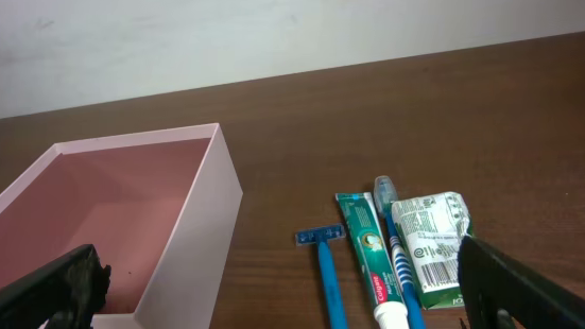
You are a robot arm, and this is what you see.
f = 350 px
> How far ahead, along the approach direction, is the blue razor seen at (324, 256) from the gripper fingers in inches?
Looks like 5.3 inches.
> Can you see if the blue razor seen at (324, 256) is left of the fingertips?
no
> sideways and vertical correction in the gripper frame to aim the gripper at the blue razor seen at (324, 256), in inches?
Shift 1.8 inches to the right and 5.0 inches down.
